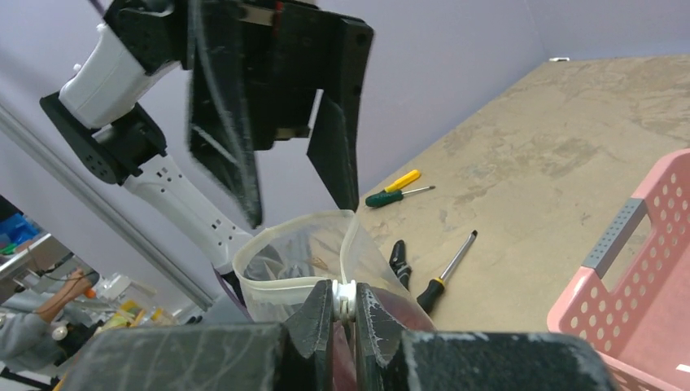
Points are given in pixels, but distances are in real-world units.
### The spot at (144, 129) to the spot at (457, 284), how far?
18.7 in

### Which one is more in the foreground, the spot at (144, 129) or the spot at (618, 72)?
The spot at (144, 129)

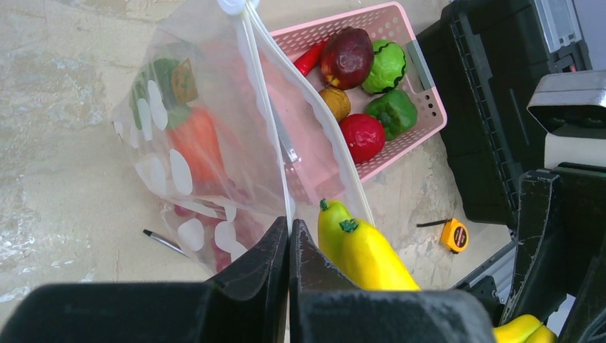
### The spot at (473, 251) to the spot at (459, 249), how far?
3.0 in

### Which one is more in the foreground, the spot at (459, 249) or the spot at (391, 55)?
The spot at (391, 55)

